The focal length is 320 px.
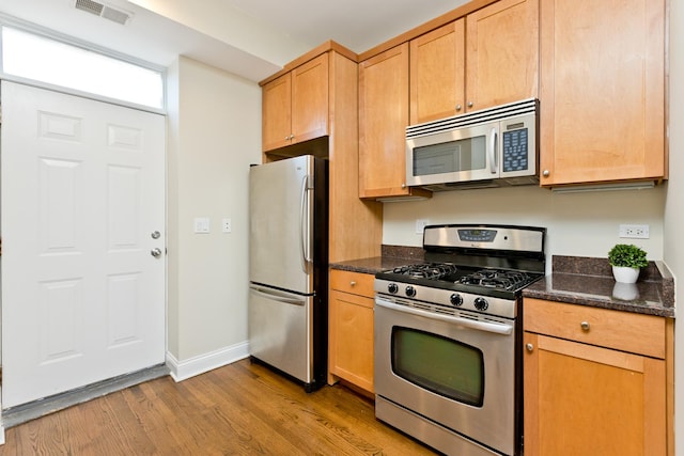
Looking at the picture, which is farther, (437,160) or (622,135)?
(437,160)

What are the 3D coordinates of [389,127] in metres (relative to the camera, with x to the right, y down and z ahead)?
(0.34, -0.73, 2.36)

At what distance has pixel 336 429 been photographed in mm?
1877

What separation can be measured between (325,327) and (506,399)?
126 centimetres

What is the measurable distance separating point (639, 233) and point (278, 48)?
2.72 meters

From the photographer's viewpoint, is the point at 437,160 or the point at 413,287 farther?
the point at 437,160

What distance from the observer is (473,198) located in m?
2.28

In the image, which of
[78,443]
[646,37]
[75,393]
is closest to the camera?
[646,37]

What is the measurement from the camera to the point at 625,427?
1237mm

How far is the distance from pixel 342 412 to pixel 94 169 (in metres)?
2.38

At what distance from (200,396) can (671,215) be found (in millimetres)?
2768

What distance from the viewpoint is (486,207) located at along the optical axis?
2.22m

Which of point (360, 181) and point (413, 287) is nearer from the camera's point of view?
point (413, 287)

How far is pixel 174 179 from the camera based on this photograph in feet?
8.24

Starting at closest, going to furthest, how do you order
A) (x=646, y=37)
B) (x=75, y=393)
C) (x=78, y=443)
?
(x=646, y=37) < (x=78, y=443) < (x=75, y=393)

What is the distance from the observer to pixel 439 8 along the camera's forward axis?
2363 millimetres

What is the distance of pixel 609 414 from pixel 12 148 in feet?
11.2

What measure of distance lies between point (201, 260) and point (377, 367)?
159 cm

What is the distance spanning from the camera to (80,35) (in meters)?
2.21

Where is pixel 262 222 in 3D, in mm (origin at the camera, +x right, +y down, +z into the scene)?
(-642, -43, 2617)

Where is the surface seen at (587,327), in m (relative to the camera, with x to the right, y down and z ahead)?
(0.98, 0.40, 1.30)

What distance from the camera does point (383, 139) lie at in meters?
2.40

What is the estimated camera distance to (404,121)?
227 cm
